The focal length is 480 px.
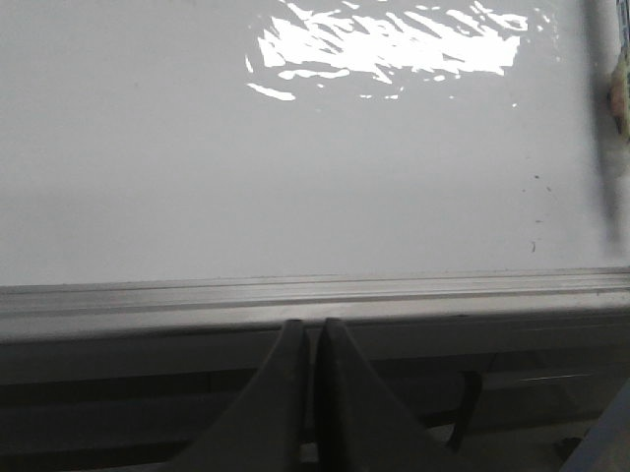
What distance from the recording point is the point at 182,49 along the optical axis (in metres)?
0.196

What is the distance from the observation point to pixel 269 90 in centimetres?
19.8

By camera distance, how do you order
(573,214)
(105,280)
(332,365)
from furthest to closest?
(573,214) → (105,280) → (332,365)

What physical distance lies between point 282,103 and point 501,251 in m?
0.109

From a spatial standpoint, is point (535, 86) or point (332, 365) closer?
point (332, 365)

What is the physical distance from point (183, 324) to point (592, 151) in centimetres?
18.5

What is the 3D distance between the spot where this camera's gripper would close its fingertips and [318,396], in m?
0.013

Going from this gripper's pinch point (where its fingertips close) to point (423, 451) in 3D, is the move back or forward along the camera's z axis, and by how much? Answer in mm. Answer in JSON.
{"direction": "back", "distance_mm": 51}

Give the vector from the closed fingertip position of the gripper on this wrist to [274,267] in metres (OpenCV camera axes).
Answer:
(-0.016, -0.013, 0.071)

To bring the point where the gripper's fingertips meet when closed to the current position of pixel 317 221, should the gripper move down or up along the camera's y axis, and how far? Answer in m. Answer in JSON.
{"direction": "up", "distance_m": 0.031}

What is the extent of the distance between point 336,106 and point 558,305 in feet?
0.405

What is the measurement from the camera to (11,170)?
7.07 inches

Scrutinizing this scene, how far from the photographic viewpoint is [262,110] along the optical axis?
19.6 centimetres

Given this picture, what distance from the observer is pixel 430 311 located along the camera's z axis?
0.632 ft

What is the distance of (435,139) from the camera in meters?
0.204

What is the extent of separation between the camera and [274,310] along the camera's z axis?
0.179 meters

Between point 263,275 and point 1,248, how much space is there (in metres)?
0.093

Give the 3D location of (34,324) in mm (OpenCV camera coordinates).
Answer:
(-92, 35, 160)

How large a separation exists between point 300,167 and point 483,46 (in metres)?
0.098

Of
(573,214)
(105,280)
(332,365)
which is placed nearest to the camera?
(332,365)

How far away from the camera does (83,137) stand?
0.608 feet

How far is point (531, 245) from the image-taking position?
0.205 m

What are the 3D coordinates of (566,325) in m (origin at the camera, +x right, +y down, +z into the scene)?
(0.102, 0.045, 0.199)

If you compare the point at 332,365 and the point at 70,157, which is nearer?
the point at 332,365

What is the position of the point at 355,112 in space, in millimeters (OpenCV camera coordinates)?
(17, -43, 201)

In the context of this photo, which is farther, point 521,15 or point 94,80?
point 521,15

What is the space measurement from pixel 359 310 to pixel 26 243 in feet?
0.408
